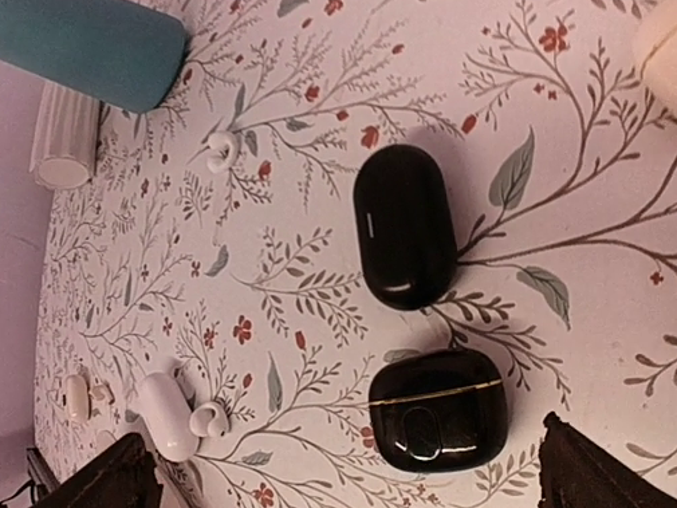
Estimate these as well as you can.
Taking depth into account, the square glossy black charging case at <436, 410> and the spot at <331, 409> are 0.072 meters apart.
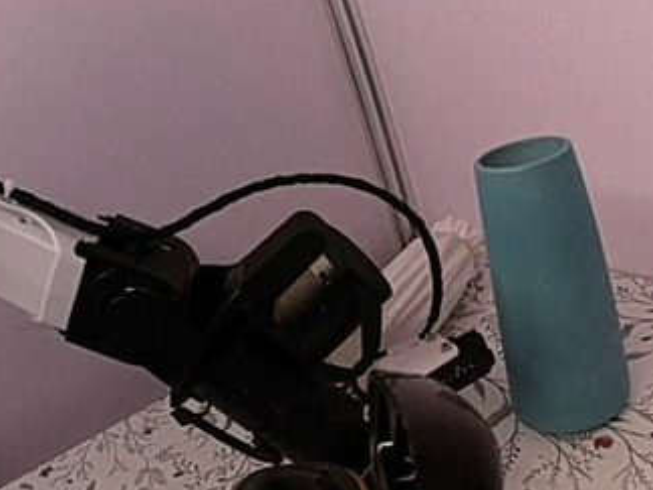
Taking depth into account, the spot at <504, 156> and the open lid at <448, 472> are 0.434 meters apart.
